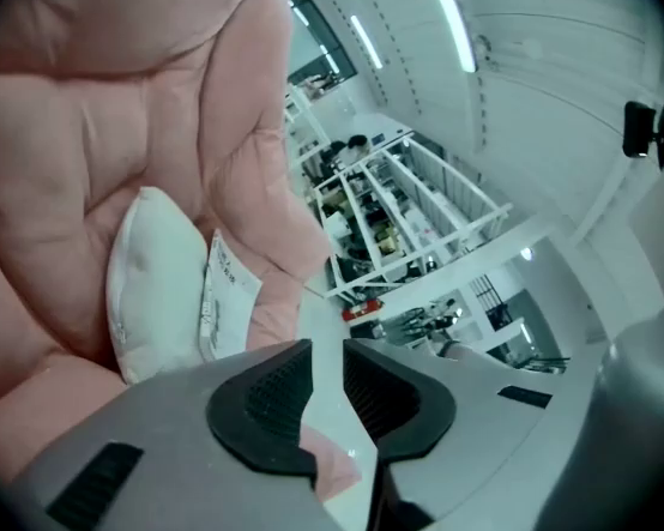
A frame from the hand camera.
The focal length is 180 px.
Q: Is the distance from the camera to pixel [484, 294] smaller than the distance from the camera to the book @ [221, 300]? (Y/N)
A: N
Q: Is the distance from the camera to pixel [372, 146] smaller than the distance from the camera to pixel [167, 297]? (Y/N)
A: N
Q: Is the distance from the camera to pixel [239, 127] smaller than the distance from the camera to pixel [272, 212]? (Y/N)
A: Y
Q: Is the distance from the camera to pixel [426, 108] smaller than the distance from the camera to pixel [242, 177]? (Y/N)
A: N
